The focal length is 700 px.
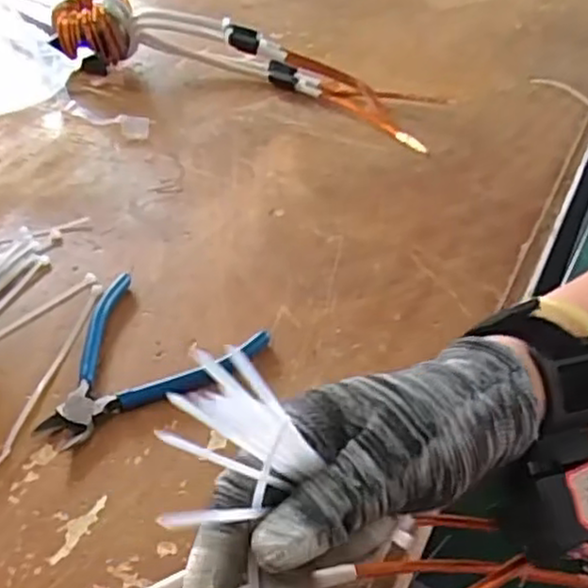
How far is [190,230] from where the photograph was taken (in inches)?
21.92

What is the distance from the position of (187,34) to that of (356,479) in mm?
631

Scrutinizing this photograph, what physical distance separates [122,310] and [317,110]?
348 mm

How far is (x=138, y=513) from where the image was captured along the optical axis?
352 mm

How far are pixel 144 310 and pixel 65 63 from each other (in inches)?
11.70

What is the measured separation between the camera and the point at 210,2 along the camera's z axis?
98.1cm

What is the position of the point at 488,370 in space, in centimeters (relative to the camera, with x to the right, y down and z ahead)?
(7.7, 3.1, 28.3)

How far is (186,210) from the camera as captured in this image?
22.83 inches

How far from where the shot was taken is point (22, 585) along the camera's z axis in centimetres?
31.6

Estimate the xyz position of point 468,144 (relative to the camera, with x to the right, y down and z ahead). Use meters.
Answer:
(0.162, -0.138, 0.684)

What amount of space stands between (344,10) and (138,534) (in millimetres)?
804

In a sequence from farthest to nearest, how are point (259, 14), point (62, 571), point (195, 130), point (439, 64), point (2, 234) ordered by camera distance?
1. point (259, 14)
2. point (439, 64)
3. point (195, 130)
4. point (2, 234)
5. point (62, 571)

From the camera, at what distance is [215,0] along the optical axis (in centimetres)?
97.9

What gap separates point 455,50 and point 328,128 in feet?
0.813

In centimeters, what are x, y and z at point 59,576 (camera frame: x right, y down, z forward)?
(-11.2, 13.5, 32.1)

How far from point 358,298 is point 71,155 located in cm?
31.2

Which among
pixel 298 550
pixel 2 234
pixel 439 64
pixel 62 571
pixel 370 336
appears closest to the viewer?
pixel 298 550

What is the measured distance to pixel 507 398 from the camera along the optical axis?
0.278 m

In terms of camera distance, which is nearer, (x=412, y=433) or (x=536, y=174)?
(x=412, y=433)

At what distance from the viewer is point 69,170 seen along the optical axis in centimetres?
61.8

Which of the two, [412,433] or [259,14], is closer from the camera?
[412,433]

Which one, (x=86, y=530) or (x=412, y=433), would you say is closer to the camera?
(x=412, y=433)

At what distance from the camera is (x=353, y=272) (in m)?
0.520
